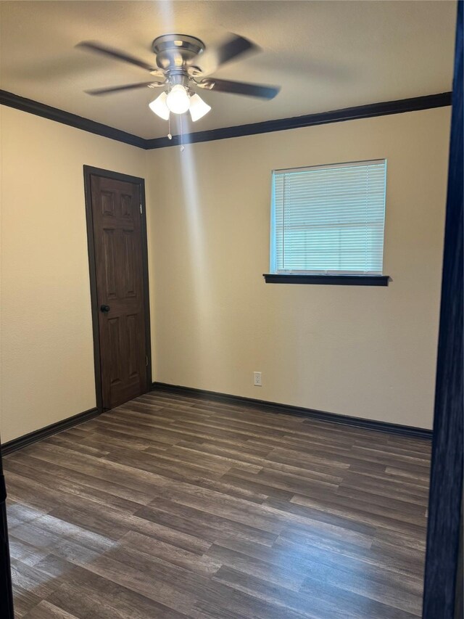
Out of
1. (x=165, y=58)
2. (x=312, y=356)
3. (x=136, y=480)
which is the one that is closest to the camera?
(x=165, y=58)

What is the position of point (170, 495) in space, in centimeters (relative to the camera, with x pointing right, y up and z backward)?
(-39, -116, -255)

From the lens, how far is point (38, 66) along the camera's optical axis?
97.0 inches

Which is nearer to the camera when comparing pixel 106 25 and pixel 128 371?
pixel 106 25

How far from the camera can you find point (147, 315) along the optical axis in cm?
443

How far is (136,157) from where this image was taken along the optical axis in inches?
164

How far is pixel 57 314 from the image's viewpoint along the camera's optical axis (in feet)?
11.3

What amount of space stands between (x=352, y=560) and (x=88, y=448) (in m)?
2.09

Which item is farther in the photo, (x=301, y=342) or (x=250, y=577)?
(x=301, y=342)

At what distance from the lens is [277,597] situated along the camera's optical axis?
1779 mm

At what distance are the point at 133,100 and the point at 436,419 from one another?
3.09 meters

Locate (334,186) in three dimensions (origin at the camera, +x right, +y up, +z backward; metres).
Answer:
(0.86, 1.03, -3.44)

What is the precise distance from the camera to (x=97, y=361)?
3.83 metres

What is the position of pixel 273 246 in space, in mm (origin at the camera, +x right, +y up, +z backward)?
(382, 578, -3756)

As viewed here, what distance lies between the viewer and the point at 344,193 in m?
3.40

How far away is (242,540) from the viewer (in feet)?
7.01

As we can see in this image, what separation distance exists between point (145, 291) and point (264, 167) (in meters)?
1.77

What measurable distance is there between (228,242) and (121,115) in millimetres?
1413

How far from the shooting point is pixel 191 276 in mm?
4207

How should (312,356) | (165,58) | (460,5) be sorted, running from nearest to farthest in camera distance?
(460,5) → (165,58) → (312,356)

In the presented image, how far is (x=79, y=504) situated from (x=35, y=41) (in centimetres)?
261

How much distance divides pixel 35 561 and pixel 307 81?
10.4 ft

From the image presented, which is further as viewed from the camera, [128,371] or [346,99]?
[128,371]
